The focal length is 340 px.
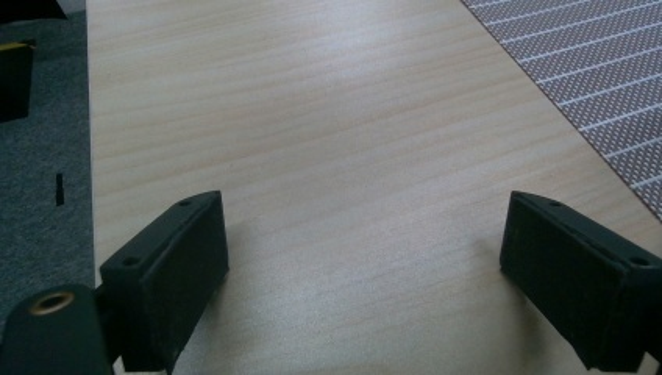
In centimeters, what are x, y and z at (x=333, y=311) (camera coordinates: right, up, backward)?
(0.0, -3.5, -9.5)

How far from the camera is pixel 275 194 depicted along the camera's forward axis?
11.3 cm

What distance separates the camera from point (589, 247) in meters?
0.064

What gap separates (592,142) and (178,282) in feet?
0.467

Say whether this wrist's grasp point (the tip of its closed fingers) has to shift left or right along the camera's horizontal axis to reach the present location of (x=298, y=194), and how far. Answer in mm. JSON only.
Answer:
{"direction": "left", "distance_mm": 20}

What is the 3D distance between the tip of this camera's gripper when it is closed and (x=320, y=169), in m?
0.020

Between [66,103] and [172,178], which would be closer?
[172,178]

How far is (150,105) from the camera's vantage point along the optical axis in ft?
0.430

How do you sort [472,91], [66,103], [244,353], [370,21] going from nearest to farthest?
1. [244,353]
2. [472,91]
3. [370,21]
4. [66,103]

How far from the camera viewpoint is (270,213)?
0.110m

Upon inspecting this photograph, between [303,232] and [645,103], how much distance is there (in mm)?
143

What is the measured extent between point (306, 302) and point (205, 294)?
29 mm

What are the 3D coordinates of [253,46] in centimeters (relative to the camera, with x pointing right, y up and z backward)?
(-3.4, 6.2, -14.7)

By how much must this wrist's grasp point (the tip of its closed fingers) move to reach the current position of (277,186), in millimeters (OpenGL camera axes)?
(-28, 8, -1)

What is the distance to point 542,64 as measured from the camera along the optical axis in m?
0.142

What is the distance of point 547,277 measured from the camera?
0.075 metres

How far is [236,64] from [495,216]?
0.116 metres

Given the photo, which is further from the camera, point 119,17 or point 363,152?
point 119,17

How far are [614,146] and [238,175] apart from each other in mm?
136

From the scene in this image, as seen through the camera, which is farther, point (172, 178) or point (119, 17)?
point (119, 17)

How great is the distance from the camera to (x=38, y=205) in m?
0.883

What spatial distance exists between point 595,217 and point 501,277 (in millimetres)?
40

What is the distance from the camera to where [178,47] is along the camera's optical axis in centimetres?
14.7

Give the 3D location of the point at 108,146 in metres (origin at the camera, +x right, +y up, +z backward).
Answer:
(-0.081, 0.015, -0.122)

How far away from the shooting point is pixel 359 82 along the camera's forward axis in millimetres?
137

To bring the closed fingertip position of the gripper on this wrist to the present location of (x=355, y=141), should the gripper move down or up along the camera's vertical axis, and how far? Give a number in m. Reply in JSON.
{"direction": "up", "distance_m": 0.024}

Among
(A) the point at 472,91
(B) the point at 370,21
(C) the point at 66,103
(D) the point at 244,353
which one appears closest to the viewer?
(D) the point at 244,353
